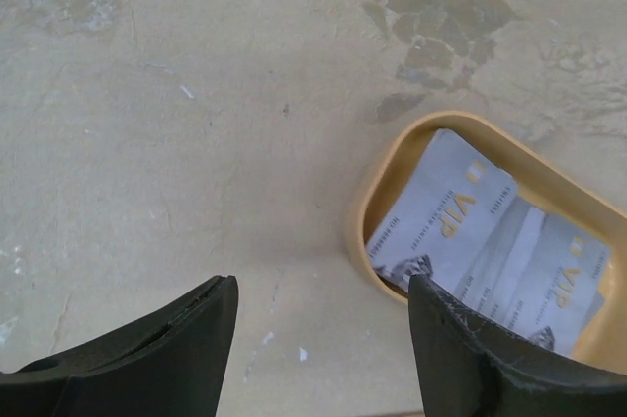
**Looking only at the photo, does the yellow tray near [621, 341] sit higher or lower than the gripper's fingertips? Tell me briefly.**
In the photo, the yellow tray near [621, 341] appears lower than the gripper's fingertips.

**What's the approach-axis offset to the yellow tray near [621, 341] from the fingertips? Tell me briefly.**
Close to 0.034 metres.

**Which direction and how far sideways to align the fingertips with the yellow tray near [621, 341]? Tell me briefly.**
0.179 metres right or so.

